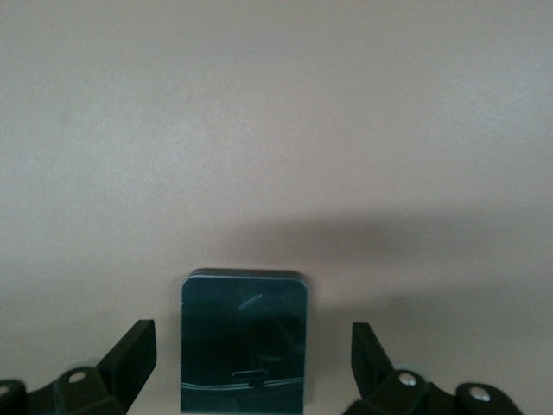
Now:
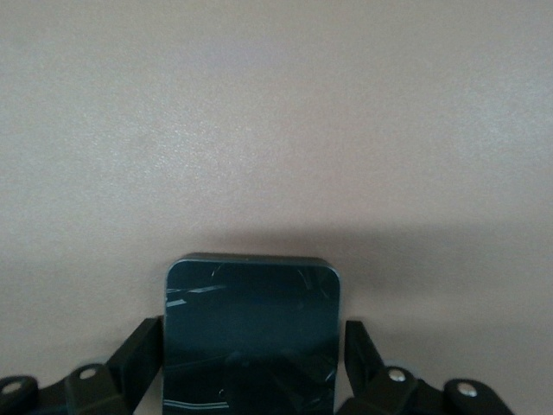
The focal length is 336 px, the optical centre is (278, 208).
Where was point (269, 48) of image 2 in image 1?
[251, 112]
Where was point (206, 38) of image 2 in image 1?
[202, 106]
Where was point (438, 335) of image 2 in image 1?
[388, 324]
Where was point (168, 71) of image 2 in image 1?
[175, 133]
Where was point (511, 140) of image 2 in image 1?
[441, 174]
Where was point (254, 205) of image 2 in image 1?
[244, 232]
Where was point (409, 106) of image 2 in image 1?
[360, 152]
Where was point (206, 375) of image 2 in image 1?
[214, 359]
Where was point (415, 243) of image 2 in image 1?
[368, 256]
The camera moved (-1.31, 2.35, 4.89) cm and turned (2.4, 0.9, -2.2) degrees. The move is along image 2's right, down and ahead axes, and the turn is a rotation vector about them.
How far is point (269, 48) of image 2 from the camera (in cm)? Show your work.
Match in image 1: (251, 112)
Lens distortion: small
Corrected for the turn = (251, 112) rotated by (-2.4, -0.9, 2.2) degrees = (249, 126)
Shift in y = 126 - 48 = 78 px
Pixels from centre = 126 - 208 = -82 px
Depth = (focal length × move down - pixels from centre × move ahead) / shift = (336 × 2.35 - (-82) × 4.89) / 78 = (789.6 - (-400.98)) / 78 = 1190.58 / 78 = 15.3 cm
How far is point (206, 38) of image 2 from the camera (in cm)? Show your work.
Match in image 1: (202, 106)
Lens distortion: small
Corrected for the turn = (202, 106) rotated by (-2.4, -0.9, 2.2) degrees = (201, 118)
Shift in y = 118 - 38 = 80 px
Pixels from centre = 118 - 208 = -90 px
Depth = (focal length × move down - pixels from centre × move ahead) / shift = (336 × 2.35 - (-90) × 4.89) / 80 = (789.6 - (-440.1)) / 80 = 1229.7 / 80 = 15.4 cm
